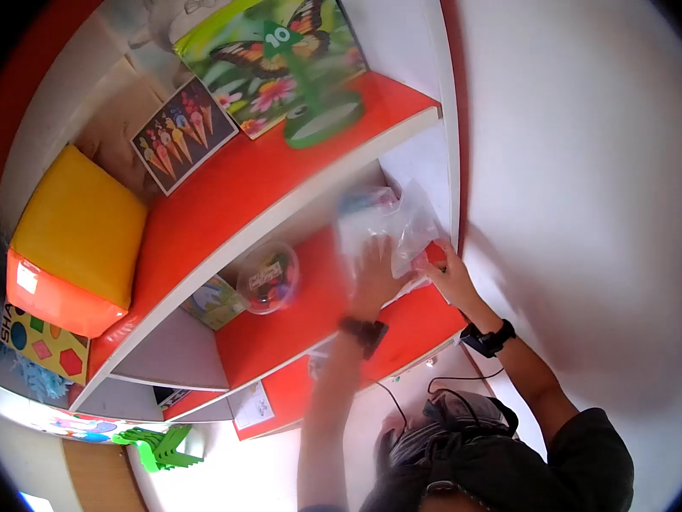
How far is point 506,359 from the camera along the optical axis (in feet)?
1.06

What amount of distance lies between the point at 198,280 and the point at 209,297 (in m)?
0.42

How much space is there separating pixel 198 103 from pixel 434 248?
0.46m

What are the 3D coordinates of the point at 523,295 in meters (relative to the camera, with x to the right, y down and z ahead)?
(0.307, 0.063, 0.361)

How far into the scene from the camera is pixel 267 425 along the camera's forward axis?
84.6 cm

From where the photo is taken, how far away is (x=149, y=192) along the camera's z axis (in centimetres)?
36.6

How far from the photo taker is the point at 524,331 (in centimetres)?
39.5

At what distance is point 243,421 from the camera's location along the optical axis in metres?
0.89

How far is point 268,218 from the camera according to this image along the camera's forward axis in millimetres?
223

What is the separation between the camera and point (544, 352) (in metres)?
0.33

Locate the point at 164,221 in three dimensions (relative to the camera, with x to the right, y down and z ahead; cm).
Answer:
(-25.7, -5.4, 31.7)

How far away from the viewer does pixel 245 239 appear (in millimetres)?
228

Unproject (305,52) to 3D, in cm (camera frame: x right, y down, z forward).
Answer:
(-4.2, -23.0, 22.8)

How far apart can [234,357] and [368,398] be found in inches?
46.61

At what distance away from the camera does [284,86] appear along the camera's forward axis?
0.836ft
